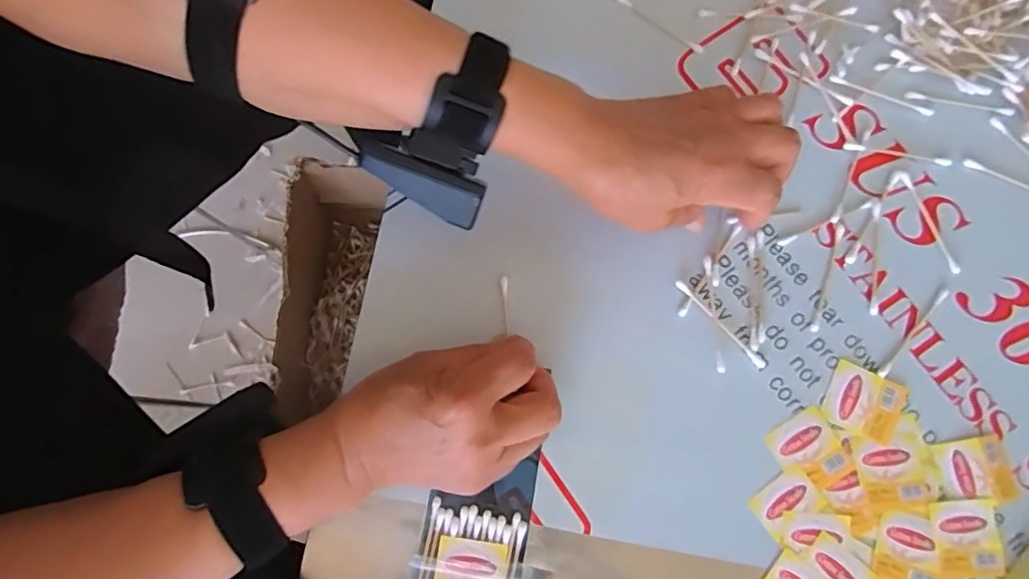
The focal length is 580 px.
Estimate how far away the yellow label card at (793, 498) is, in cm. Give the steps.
Edge pixels: (761, 524), (813, 484)
True size ≈ 3.9 cm
Apparent size = √((813 - 761)² + (524 - 484)²) = 66 px
Distance from the camera = focal length × true size / apparent size = 580 × 3.9 / 66 = 34.3 cm
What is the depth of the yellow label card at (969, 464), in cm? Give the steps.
Edge pixels: (936, 468), (1013, 468)
True size ≈ 4.6 cm
Apparent size = 1013 - 936 = 77 px
Distance from the camera = focal length × true size / apparent size = 580 × 4.6 / 77 = 34.6 cm
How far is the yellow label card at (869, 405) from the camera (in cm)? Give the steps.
Edge pixels: (827, 385), (900, 418)
True size ≈ 4.9 cm
Apparent size = √((900 - 827)² + (418 - 385)²) = 80 px
Distance from the camera = focal length × true size / apparent size = 580 × 4.9 / 80 = 35.5 cm
